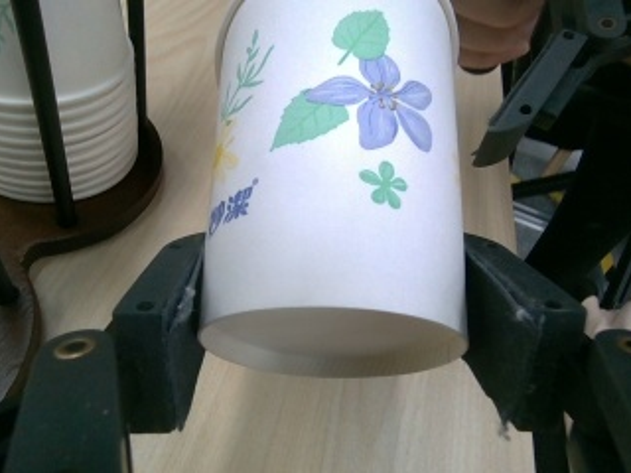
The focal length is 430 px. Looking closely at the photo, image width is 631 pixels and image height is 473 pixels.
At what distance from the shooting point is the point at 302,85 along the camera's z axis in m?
0.07

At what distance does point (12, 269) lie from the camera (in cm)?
15.3

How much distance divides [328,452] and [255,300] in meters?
0.12

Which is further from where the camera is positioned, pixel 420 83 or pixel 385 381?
pixel 385 381

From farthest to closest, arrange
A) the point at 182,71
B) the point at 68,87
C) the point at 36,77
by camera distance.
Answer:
the point at 182,71 > the point at 68,87 > the point at 36,77

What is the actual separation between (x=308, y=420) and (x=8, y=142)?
150 millimetres

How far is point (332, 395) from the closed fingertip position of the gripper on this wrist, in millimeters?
83

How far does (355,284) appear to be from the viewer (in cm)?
6.2

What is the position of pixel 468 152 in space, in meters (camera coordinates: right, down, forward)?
(0.108, -0.060, 0.312)

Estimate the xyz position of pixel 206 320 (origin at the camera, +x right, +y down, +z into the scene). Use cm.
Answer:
(-1.9, 1.5, 7.3)

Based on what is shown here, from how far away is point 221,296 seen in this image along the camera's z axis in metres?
0.07

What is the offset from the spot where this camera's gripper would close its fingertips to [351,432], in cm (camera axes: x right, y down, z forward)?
(1.2, 6.9, 5.4)

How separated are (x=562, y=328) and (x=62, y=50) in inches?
6.01

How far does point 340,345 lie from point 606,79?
0.35 m

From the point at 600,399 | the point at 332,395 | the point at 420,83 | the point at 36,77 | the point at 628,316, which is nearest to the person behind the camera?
the point at 600,399

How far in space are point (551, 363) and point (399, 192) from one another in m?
0.03

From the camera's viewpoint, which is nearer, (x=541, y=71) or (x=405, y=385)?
(x=541, y=71)

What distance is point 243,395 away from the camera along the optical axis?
0.16 metres

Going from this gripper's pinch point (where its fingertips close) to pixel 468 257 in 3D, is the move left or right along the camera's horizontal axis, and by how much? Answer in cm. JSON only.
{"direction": "right", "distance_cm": 2.6}

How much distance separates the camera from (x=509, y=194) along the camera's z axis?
0.965ft

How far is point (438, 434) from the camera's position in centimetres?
17.8

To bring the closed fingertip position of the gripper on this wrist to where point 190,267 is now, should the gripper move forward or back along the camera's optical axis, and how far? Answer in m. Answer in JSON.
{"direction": "back", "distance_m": 0.035}

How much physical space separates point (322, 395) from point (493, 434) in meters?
0.08

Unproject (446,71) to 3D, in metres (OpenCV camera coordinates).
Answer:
(0.026, -0.033, 0.088)

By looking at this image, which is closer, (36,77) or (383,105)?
(383,105)

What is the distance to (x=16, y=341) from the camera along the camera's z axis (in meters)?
0.14

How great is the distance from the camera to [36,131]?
0.468 feet
